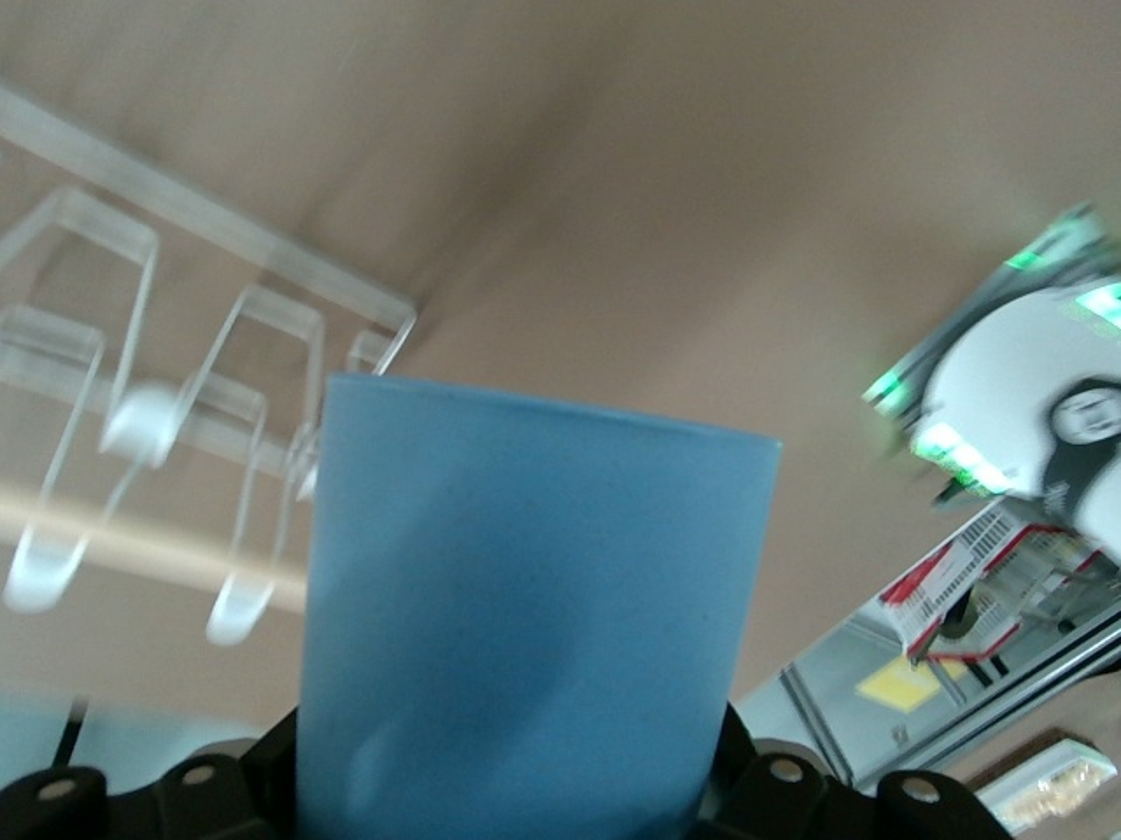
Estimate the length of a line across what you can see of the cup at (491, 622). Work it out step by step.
True span ≈ 6.5 cm
Edge pixels: (306, 604), (738, 648)
Apparent span = √((738 - 306)² + (648 - 604)²) = 434 px
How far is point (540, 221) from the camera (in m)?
0.391
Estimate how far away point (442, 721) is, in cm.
8.9
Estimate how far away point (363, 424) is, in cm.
9.0
